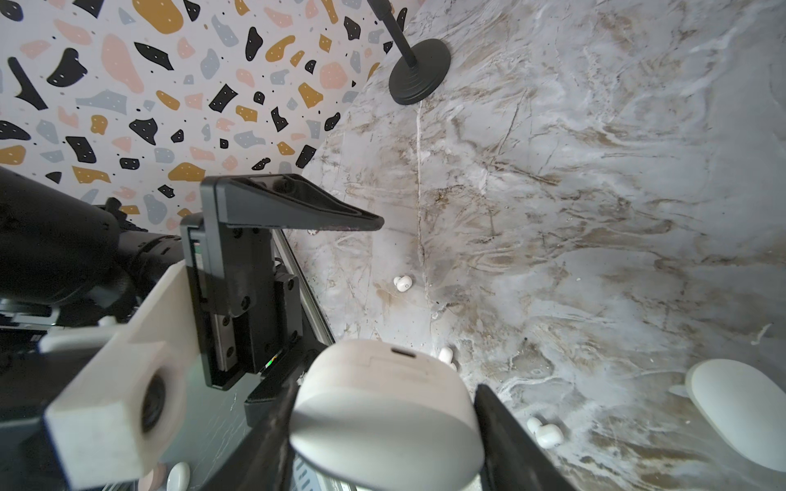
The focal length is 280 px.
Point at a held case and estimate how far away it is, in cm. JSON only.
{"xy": [383, 424], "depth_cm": 7.9}
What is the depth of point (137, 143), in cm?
50.2
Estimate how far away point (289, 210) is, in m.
0.141
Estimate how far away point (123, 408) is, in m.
0.084
